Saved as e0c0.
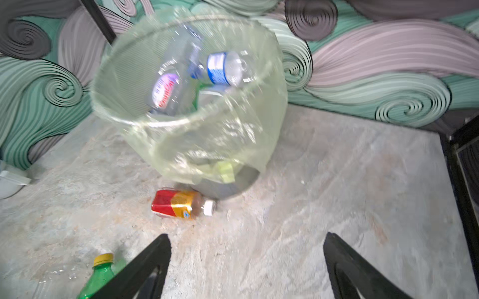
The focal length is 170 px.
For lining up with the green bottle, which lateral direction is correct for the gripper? Left.
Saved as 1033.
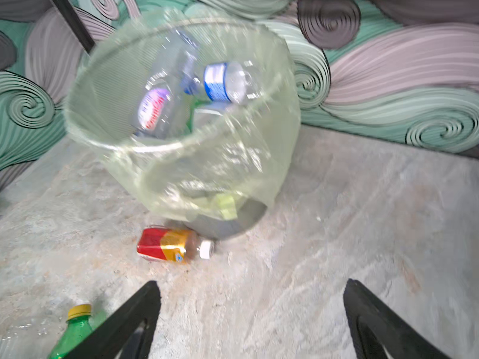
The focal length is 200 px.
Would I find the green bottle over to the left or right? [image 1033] Left.
